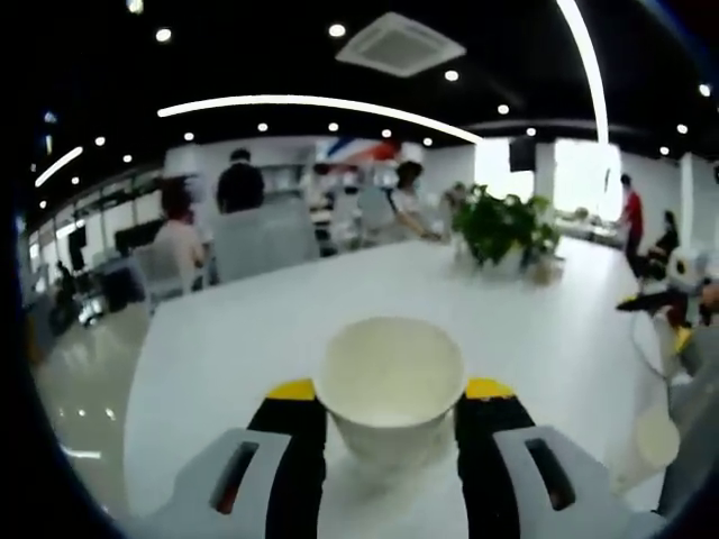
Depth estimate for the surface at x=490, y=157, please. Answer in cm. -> 508.5 centimetres
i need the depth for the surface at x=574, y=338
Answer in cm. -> 38.0 centimetres
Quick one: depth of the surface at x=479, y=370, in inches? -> 13.7 inches
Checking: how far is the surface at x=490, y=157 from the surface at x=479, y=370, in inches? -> 245.0 inches
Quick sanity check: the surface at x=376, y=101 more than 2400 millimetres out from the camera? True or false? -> true
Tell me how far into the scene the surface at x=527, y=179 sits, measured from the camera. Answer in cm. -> 447.2 centimetres
